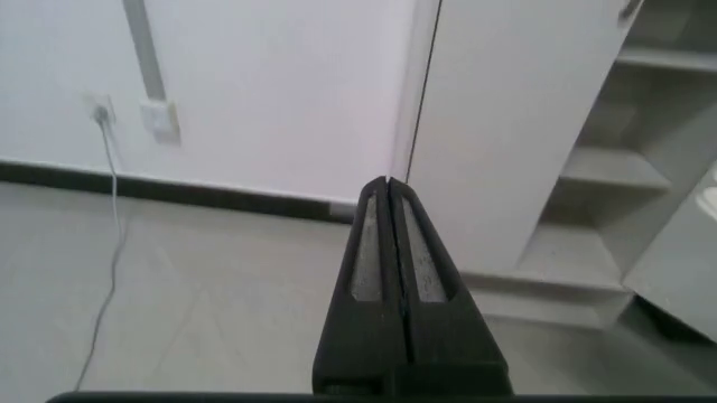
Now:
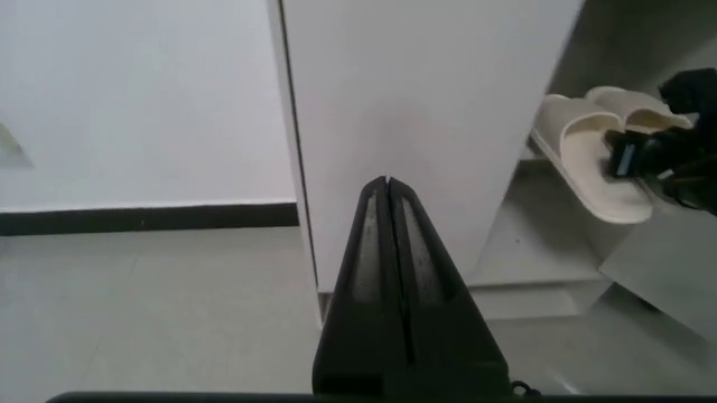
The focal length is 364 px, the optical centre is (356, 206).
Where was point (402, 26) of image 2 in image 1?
[509, 72]
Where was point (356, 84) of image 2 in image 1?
[474, 103]
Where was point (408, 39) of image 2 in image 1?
[511, 80]
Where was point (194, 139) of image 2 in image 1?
[313, 141]
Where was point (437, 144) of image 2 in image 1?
[514, 150]
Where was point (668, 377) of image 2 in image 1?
[677, 387]
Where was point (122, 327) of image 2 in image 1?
[231, 276]
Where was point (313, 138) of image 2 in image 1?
[437, 134]
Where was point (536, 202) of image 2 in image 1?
[570, 227]
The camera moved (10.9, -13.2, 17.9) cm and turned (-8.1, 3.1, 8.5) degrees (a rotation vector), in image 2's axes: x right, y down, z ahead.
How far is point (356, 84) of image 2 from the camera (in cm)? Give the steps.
Same point in image 1: (474, 103)
Lens distortion: small
Corrected for the turn = (474, 103) rotated by (8.1, -3.1, -8.5) degrees = (438, 31)
Parallax in x = 438 − 356 = 82 px
Pixels from centre = 438 − 356 = 82 px
Depth = (focal length × move right − pixels from centre × move ahead) / parallax = (364 × 10.9 − 82 × 17.9) / 82 = (3967.6 − 1467.8) / 82 = 2499.8 / 82 = 30.5 cm
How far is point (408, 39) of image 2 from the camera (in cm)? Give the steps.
Same point in image 1: (511, 80)
Lens distortion: small
Corrected for the turn = (511, 80) rotated by (8.1, -3.1, -8.5) degrees = (473, 1)
Parallax in x = 473 − 408 = 65 px
Pixels from centre = 473 − 356 = 117 px
Depth = (focal length × move right − pixels from centre × move ahead) / parallax = (364 × 10.9 − 117 × 17.9) / 65 = (3967.6 − 2094.3) / 65 = 1873.3 / 65 = 28.8 cm
